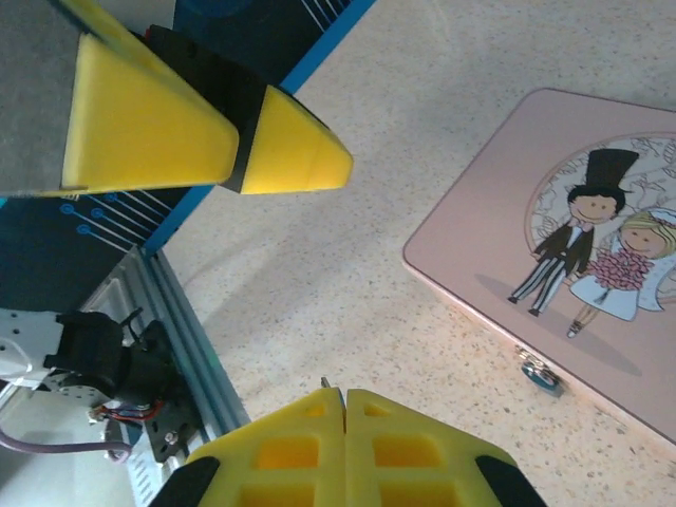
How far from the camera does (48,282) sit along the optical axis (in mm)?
698

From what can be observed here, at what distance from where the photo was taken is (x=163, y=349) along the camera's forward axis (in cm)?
55.3

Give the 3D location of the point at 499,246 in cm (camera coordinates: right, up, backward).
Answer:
(10.8, 0.8, -27.9)

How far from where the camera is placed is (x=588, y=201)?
25.9 cm

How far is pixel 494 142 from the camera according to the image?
1.049 feet

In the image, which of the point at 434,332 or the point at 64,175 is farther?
the point at 434,332

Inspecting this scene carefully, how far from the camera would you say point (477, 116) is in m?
0.454

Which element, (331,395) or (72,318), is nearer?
(331,395)

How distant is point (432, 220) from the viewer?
0.318 m

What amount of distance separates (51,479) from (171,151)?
68.4 centimetres

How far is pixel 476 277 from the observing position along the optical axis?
27.8cm

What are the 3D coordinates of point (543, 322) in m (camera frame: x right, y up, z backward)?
(0.120, -0.038, -0.242)

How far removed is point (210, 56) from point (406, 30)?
503mm

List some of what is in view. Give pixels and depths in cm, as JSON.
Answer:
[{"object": "padlock", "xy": [541, 375], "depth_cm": 25.9}, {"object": "pink box", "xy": [496, 227], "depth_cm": 28.6}]

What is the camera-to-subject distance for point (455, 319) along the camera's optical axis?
1.191ft

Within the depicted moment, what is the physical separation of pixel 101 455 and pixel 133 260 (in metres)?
0.321

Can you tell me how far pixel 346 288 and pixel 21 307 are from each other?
605 mm
